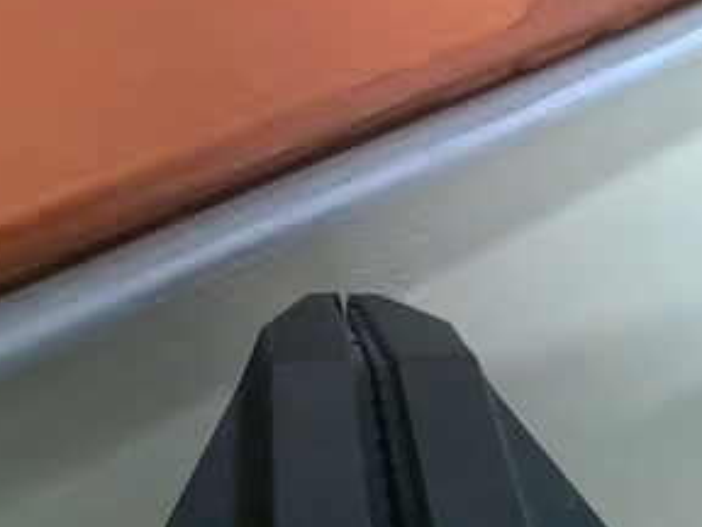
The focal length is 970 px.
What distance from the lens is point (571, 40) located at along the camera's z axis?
0.427 feet

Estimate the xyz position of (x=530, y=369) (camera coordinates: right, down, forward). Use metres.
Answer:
(0.023, 0.014, 0.128)

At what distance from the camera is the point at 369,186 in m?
0.115

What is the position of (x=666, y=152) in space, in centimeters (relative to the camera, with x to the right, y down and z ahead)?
(4.8, -1.7, 15.2)

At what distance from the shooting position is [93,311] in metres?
0.095

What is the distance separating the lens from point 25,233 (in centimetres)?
8.4

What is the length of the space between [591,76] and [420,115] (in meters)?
0.036

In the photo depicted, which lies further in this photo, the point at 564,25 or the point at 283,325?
the point at 564,25

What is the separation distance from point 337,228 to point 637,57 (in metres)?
0.057

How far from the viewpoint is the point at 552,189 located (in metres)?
0.139

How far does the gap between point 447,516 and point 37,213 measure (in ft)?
0.149

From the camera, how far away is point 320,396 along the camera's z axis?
73mm

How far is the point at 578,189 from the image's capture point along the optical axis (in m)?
0.142

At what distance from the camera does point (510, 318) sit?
129 mm

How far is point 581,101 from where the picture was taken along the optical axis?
0.145m

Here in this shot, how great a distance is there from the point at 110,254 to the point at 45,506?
0.083 feet

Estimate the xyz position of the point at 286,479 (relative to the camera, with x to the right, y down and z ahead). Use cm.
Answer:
(-0.4, 1.5, 6.5)

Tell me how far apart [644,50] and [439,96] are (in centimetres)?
4.6

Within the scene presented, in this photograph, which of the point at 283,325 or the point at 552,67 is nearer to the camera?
the point at 283,325

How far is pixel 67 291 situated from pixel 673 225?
95 millimetres
